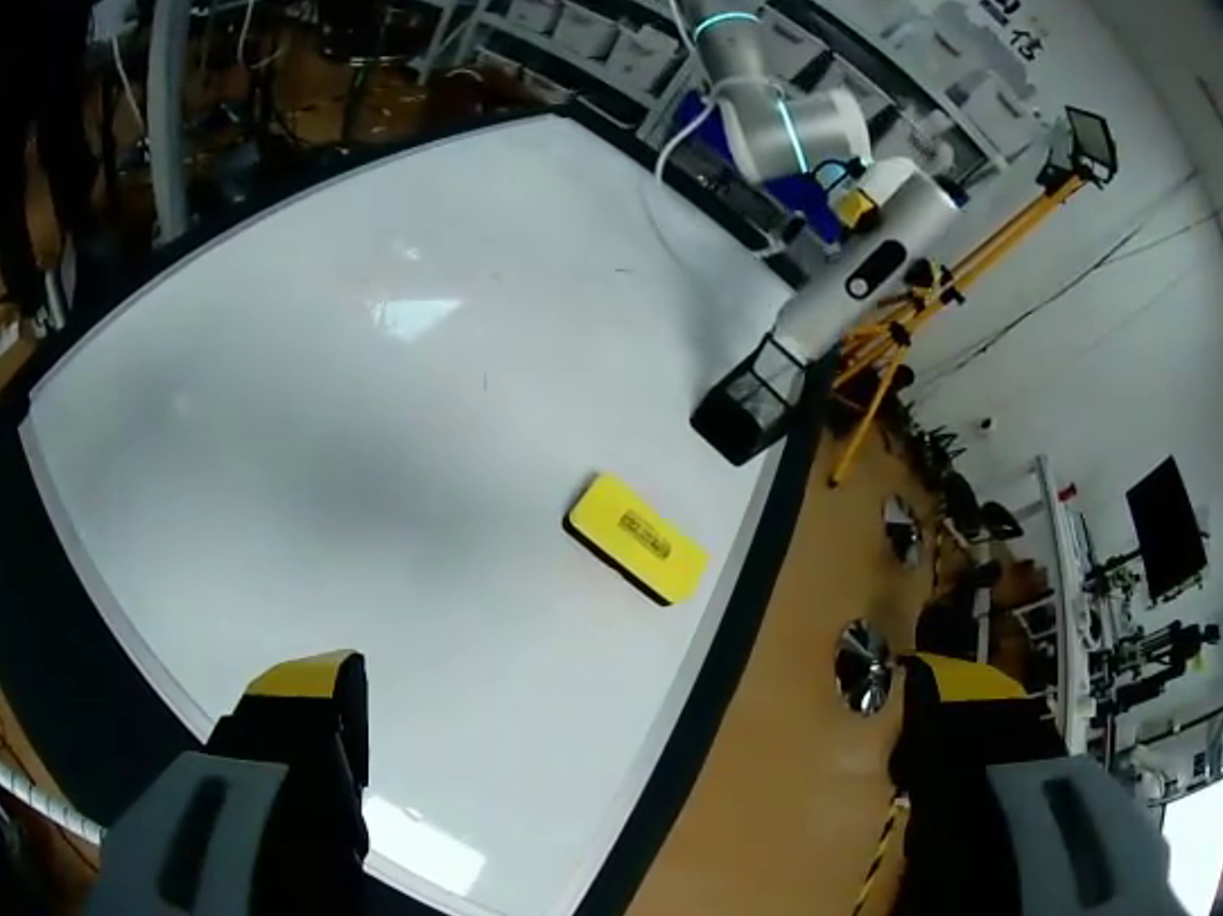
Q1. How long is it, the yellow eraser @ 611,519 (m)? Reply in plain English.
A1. Measured along its longest side, the yellow eraser @ 611,519 is about 0.11 metres.

